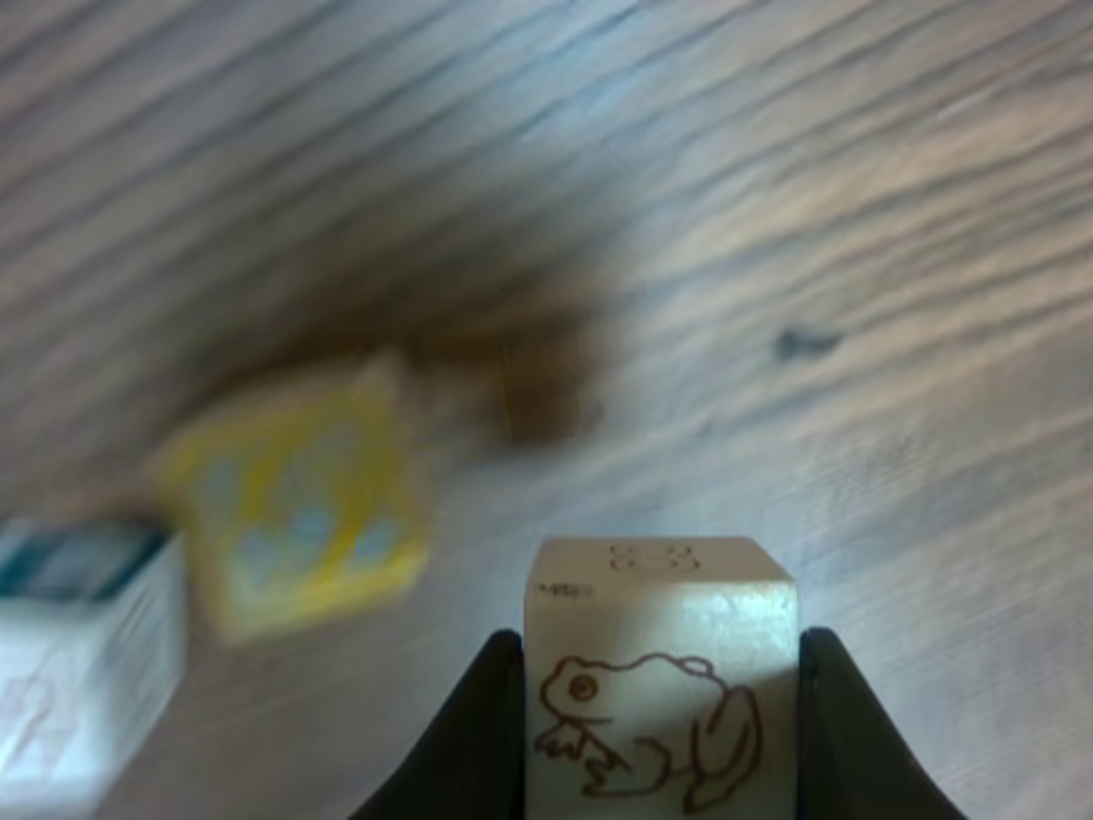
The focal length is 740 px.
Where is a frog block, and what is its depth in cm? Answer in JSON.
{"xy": [659, 613], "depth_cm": 7.9}
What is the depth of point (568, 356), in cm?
13.5
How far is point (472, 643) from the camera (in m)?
0.146
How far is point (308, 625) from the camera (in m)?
0.139
